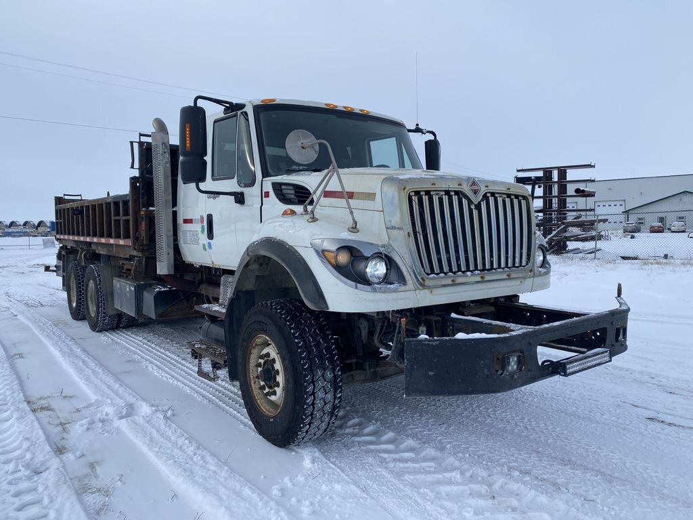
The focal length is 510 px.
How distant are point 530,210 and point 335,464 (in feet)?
7.92

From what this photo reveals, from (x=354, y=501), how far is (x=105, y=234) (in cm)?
607

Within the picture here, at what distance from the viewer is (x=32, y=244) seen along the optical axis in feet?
140

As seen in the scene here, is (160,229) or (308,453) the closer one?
(308,453)

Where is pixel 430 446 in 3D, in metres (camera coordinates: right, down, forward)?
(0.60, 1.34, 3.69)

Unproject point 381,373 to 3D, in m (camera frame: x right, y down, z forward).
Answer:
(0.27, 0.87, 3.94)

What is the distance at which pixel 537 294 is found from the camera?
9.74 metres

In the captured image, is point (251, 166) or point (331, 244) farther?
point (251, 166)

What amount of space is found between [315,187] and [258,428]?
6.14 feet

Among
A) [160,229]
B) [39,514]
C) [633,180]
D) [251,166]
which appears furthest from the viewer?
[633,180]

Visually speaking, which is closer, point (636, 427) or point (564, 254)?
point (636, 427)

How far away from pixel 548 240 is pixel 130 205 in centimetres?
1416

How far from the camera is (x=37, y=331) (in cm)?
777

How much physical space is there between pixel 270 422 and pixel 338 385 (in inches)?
24.7

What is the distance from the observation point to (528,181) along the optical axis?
178 inches

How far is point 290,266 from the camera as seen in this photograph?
349cm

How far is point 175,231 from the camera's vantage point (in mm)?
6004

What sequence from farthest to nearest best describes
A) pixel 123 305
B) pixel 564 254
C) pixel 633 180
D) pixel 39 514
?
1. pixel 633 180
2. pixel 564 254
3. pixel 123 305
4. pixel 39 514

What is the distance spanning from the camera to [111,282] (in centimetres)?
775

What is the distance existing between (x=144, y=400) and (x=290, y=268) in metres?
2.25

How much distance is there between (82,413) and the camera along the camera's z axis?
4.36m

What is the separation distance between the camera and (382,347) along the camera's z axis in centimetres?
361

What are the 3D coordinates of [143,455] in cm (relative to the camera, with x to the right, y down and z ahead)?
(-141, 136, 358)
